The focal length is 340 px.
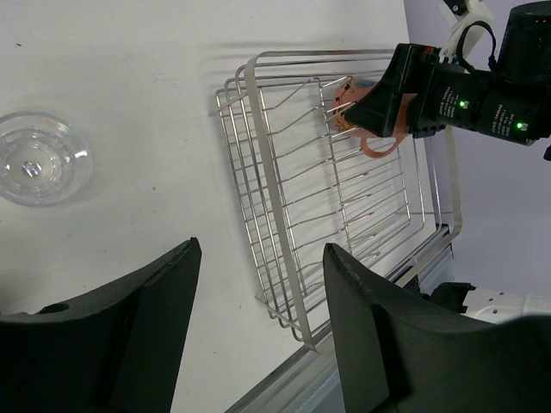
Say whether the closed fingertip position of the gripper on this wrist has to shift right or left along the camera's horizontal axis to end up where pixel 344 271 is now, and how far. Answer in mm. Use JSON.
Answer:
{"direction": "right", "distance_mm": 29}

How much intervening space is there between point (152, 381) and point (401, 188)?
0.641m

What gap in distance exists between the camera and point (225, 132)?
39.5cm

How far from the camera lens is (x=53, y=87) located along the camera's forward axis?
0.284 meters

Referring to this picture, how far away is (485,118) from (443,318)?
334mm

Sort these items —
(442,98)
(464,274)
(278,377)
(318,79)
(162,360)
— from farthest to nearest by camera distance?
1. (464,274)
2. (318,79)
3. (278,377)
4. (442,98)
5. (162,360)

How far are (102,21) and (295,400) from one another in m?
0.512

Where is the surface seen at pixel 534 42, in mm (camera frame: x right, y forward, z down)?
(220, 282, -140)

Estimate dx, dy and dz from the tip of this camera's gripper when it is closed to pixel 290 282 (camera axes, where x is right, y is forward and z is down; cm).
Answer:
(2.3, 19.7, 5.8)

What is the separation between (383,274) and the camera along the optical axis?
62.6 centimetres

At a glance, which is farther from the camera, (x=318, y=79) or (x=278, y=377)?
(x=318, y=79)

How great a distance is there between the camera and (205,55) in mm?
378

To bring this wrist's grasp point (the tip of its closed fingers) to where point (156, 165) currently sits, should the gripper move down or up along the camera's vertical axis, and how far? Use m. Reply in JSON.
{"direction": "up", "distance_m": 0.062}

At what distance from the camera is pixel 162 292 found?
102 mm

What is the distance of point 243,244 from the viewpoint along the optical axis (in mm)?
417

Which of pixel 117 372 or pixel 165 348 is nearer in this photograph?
pixel 117 372

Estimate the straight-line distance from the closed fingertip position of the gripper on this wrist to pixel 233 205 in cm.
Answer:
26.2

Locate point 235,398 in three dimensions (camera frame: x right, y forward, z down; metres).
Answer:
(-0.048, 0.413, 0.235)

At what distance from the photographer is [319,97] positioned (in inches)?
19.80

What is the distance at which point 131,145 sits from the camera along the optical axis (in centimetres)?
32.8

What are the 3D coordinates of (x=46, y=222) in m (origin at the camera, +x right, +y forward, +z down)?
(-0.193, 0.283, 0.012)

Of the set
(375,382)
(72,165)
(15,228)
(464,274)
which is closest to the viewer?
(375,382)

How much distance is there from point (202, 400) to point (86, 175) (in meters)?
0.278

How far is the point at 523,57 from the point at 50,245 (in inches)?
17.35

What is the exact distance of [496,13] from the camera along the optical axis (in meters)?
0.609

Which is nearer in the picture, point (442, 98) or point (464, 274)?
point (442, 98)

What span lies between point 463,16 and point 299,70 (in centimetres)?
20.6
